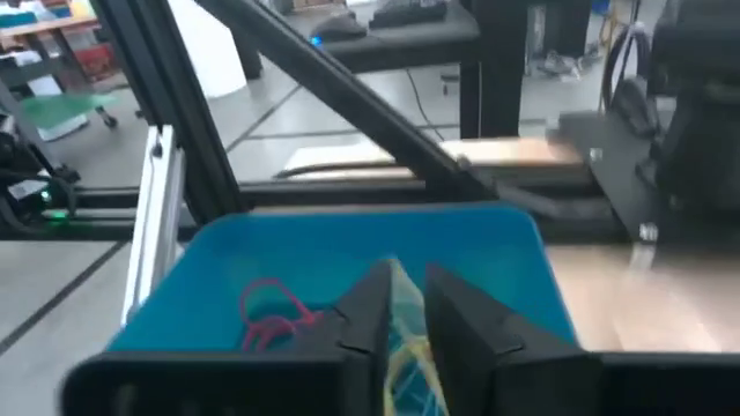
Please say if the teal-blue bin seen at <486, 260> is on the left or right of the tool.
right
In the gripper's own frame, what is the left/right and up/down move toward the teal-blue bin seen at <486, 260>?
5.1 centimeters right, 4.0 centimeters down
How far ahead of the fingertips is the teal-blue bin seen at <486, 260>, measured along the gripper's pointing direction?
8.3 centimeters
